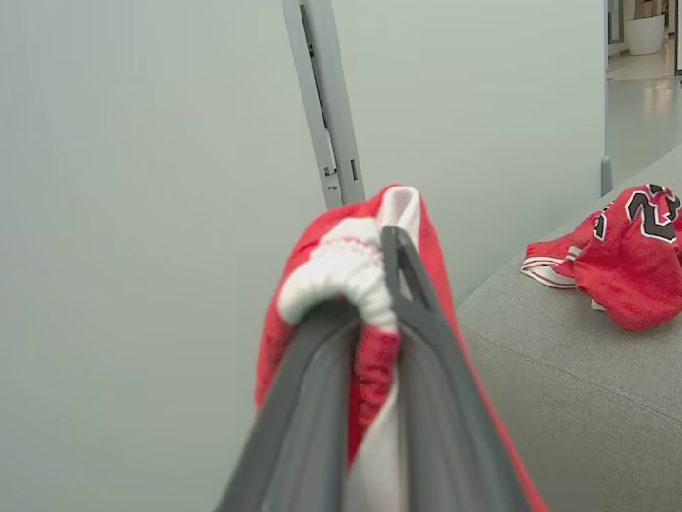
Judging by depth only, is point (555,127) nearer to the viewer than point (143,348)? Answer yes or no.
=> no
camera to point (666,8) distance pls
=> Looking through the camera, point (666,8) is about 372.0 cm away.
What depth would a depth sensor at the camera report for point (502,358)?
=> Along the camera's viewing axis, point (502,358) is 52.0 cm out.
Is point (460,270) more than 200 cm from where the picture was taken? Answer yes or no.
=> no
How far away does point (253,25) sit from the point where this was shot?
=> Seen from the camera, point (253,25) lies at a depth of 58.8 cm.
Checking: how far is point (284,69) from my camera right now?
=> From the look of it, point (284,69) is 63.1 cm from the camera.
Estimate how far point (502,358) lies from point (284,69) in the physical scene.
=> distance from point (284,69) to point (502,358) is roughly 46.5 cm
